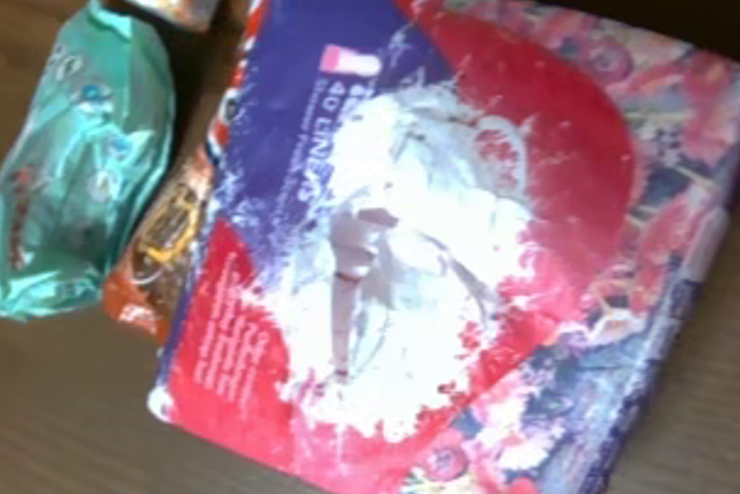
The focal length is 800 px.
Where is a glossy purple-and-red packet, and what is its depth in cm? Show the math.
Pixel: (460, 248)
Edges: (214, 194), (675, 332)
Span in the image = sqrt((675 - 214)^2 + (332 - 194)^2) = 481 px
True span ≈ 11.4 cm
Depth = focal length * true span / span in the image = 800 * 11.4 / 481 = 19.0 cm
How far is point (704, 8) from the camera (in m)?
0.203
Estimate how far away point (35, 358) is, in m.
0.319
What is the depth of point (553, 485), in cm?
17.8
